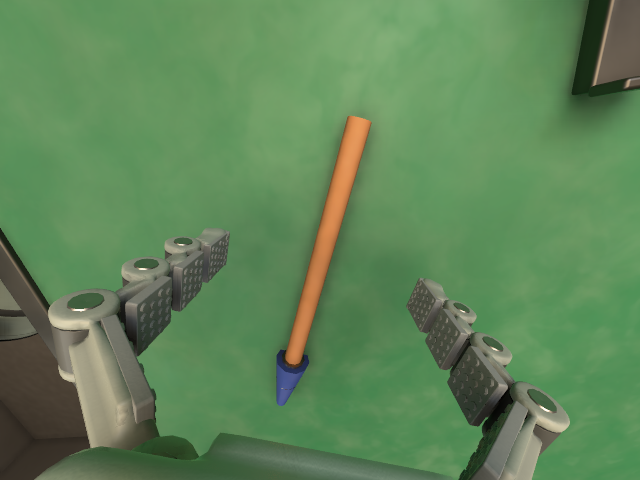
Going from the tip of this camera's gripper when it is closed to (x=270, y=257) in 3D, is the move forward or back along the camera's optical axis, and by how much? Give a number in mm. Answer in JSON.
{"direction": "forward", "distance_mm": 52}

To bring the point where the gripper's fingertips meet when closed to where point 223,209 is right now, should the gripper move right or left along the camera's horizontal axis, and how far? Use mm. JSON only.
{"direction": "left", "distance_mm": 76}

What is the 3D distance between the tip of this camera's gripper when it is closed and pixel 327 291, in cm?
6.7

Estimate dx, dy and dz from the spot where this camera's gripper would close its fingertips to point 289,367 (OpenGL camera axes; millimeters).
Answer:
(-29, -97, -71)

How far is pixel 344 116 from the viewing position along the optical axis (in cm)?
16.1

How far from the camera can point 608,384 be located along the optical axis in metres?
0.236

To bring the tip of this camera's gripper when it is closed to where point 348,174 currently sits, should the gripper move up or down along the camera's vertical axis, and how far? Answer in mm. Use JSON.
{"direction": "up", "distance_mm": 62}

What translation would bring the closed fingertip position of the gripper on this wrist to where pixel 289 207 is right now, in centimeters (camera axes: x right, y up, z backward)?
(-2.5, 4.3, -3.7)

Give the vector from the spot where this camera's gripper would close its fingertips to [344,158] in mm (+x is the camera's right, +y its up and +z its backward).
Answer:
(14, 71, -8)

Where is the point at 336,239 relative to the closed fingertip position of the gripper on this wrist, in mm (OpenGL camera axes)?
(11, 19, -33)

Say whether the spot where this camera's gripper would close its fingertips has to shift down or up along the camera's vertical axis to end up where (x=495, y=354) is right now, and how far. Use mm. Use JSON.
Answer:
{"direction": "down", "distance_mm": 26}

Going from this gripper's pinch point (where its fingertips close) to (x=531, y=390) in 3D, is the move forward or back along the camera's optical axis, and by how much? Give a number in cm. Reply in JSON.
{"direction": "back", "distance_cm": 6.8}

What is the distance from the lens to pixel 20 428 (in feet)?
5.099

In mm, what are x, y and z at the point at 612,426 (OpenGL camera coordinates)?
(310, -198, -257)

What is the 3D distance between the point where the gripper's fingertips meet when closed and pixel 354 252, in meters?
0.055

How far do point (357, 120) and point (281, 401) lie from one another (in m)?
0.259

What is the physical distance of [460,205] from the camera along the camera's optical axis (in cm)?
18.0

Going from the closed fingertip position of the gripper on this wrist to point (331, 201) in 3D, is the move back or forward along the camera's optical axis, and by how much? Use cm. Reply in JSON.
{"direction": "forward", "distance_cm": 1.9}
